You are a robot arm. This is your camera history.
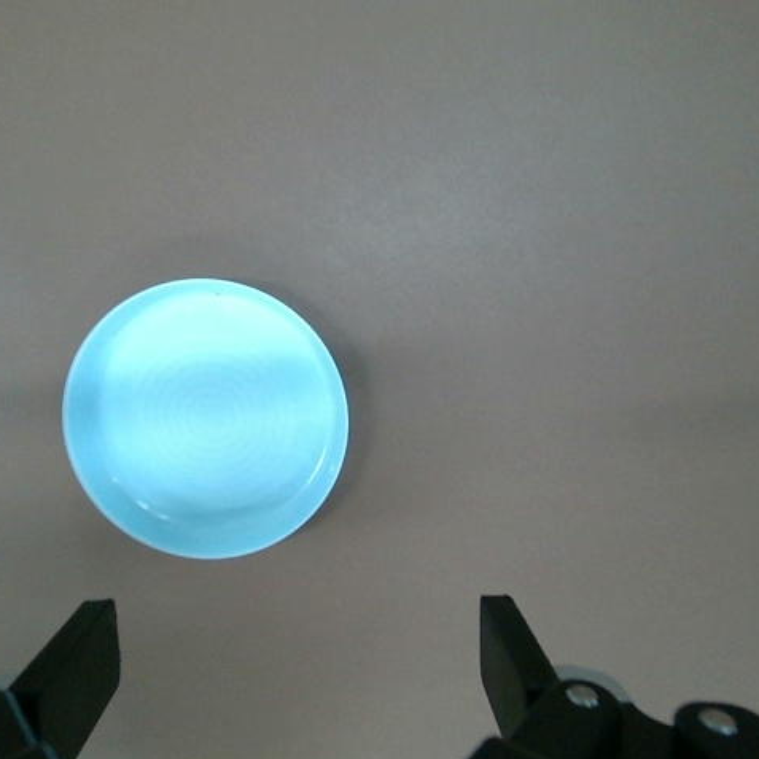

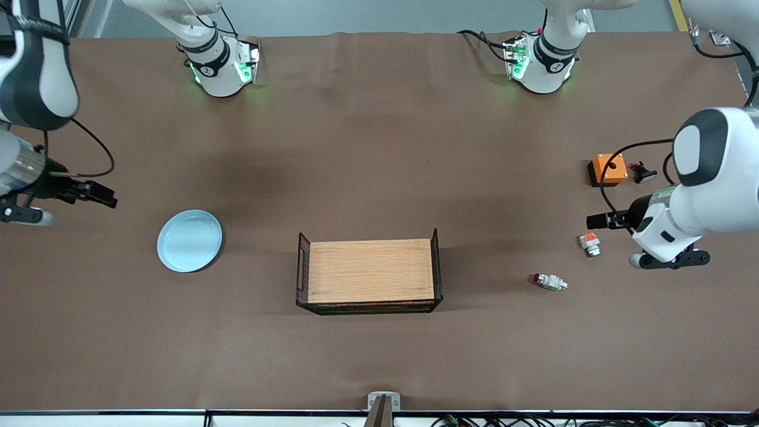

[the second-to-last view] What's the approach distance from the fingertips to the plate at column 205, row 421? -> 10.2in
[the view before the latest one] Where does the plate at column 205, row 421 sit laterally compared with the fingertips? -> left by 3.1in
